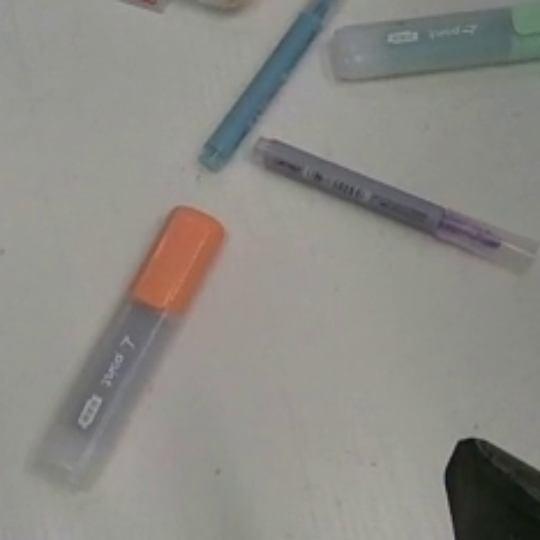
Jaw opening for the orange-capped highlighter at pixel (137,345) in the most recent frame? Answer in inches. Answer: That'd be about 1.0 inches.
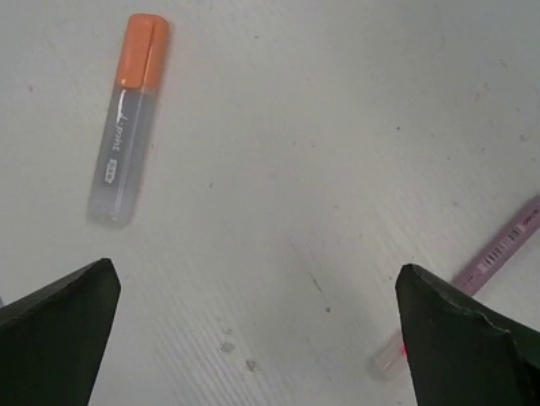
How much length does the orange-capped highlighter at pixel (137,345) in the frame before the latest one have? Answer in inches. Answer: 4.6 inches end to end.
